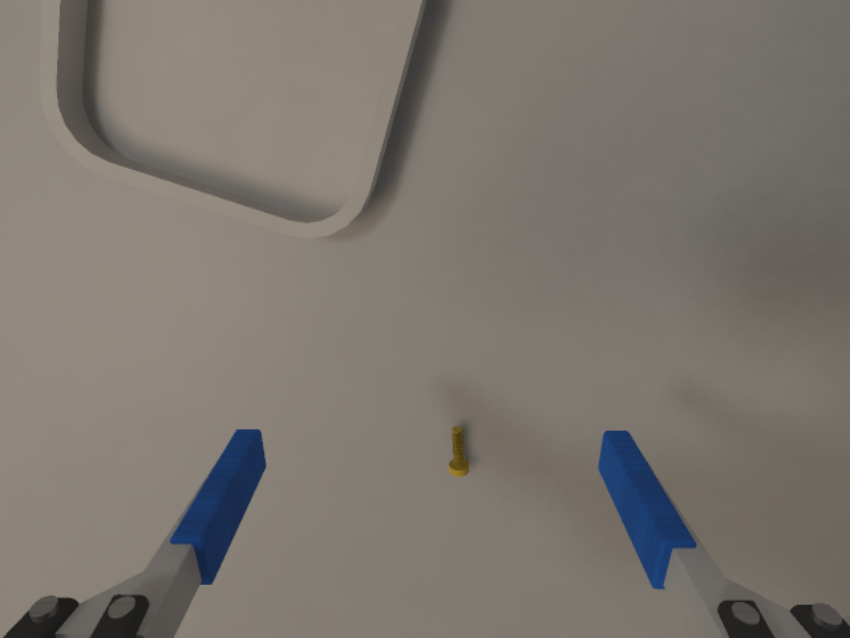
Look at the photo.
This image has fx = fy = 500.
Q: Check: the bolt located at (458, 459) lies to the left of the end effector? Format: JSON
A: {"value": false}
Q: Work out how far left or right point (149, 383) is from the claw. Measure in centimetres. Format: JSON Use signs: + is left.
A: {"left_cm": 15.6}
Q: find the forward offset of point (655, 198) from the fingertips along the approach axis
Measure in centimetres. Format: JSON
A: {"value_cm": 11.3}
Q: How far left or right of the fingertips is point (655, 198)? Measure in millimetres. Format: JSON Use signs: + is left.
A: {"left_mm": -104}
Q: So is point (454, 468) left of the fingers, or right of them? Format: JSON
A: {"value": "right"}
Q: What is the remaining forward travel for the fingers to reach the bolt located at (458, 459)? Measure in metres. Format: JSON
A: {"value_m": 0.102}
